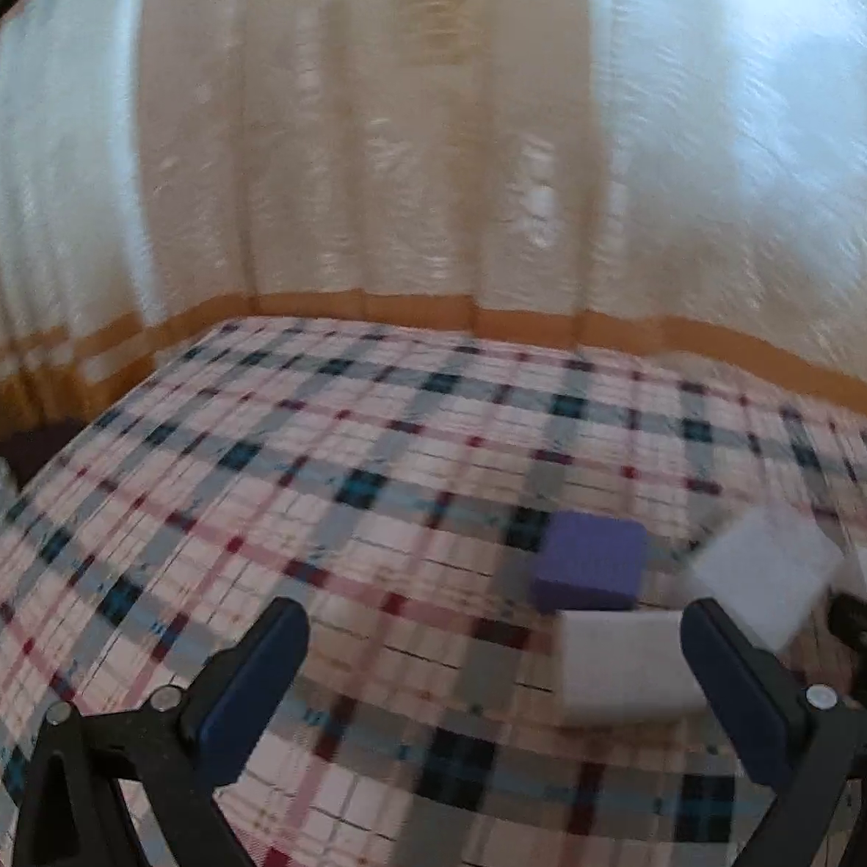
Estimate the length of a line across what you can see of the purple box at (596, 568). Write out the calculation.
Real size ≈ 4.1 cm
Endpoints: (534, 558), (644, 576)
Apparent size = sqrt((644 - 534)^2 + (576 - 558)^2) = 111 px
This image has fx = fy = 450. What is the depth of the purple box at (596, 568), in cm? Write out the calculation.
Distance from the camera = focal length * real size / apparent size = 450 * 4.1 / 111 = 16.6 cm
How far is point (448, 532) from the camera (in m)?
0.195
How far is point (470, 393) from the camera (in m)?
0.284
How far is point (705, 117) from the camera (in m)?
0.202
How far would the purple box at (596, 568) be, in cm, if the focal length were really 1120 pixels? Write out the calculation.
Distance from the camera = focal length * real size / apparent size = 1120 * 4.1 / 111 = 41.4 cm
